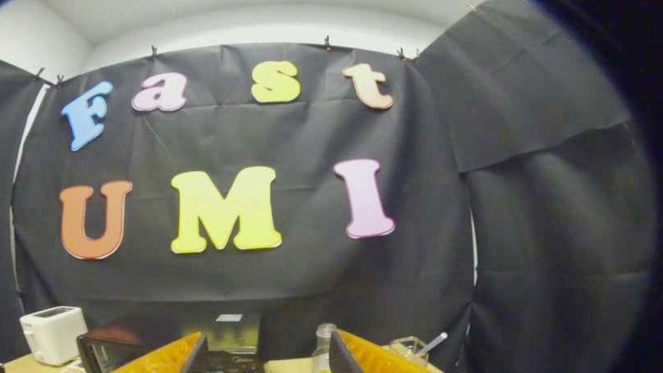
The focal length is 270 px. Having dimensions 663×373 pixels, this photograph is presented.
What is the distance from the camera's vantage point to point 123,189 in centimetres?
67.3

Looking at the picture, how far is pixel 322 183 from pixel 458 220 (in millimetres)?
574

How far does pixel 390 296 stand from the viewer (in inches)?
32.20

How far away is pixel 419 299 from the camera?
83.7cm

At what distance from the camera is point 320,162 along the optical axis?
0.921 m

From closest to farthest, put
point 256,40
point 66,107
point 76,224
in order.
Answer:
point 76,224, point 66,107, point 256,40

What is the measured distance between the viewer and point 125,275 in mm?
586

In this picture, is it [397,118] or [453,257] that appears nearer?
[453,257]

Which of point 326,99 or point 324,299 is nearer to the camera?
point 324,299

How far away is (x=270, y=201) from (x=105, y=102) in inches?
33.48

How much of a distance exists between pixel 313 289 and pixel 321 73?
0.997 metres

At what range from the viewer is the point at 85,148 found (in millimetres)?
634

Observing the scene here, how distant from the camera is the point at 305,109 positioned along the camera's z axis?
99.1 cm

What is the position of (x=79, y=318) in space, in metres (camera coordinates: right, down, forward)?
(-0.716, 0.407, 0.394)

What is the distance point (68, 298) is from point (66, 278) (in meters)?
0.083

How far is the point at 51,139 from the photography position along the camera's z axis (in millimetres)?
559

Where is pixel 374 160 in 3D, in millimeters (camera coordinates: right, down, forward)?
(161, -111, 968)

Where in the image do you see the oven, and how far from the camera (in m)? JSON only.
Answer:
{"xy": [230, 371], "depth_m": 0.273}
